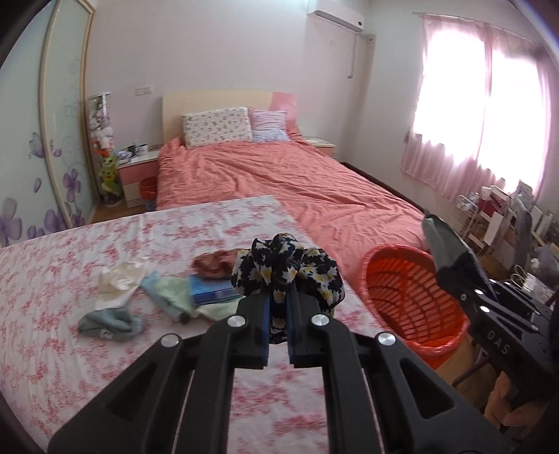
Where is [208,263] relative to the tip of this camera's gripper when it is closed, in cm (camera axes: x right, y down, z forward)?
(-9.3, 1.2, 14.5)

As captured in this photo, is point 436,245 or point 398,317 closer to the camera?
point 436,245

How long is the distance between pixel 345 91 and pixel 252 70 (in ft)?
4.612

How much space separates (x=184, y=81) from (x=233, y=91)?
52.9 centimetres

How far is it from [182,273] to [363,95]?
3317mm

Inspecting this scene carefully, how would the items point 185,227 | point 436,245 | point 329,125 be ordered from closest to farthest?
point 436,245, point 185,227, point 329,125

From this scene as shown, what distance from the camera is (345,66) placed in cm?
225.6

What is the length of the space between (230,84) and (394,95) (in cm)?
207.3

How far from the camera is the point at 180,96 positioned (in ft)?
5.471

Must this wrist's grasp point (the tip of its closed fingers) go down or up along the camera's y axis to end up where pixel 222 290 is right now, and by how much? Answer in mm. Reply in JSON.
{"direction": "down", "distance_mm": 46}

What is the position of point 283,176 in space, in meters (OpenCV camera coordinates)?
(0.039, -0.344, 1.411)

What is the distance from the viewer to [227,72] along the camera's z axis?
1.773 m

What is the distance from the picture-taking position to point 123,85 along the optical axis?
52.33 inches

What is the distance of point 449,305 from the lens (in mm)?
350

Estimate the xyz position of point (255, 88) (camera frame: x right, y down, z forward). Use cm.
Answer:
(-25.2, -155.2, 201.5)

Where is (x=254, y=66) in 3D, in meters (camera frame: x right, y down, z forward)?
(-0.252, -1.765, 1.849)

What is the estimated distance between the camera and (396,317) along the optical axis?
0.508 metres

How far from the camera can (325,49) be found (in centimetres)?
200.5

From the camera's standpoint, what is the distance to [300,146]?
203.7 cm

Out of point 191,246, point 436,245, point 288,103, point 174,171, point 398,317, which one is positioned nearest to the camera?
point 436,245

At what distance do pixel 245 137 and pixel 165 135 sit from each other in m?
0.818

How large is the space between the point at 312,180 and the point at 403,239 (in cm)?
71.2

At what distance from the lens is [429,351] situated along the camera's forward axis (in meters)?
0.231

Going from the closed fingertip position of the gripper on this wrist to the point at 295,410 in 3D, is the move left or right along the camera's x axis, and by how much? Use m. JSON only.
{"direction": "right", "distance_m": 0.020}

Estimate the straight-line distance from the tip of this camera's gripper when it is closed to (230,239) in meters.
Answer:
0.287

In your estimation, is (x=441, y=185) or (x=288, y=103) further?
(x=288, y=103)

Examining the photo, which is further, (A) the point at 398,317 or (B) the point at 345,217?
(B) the point at 345,217
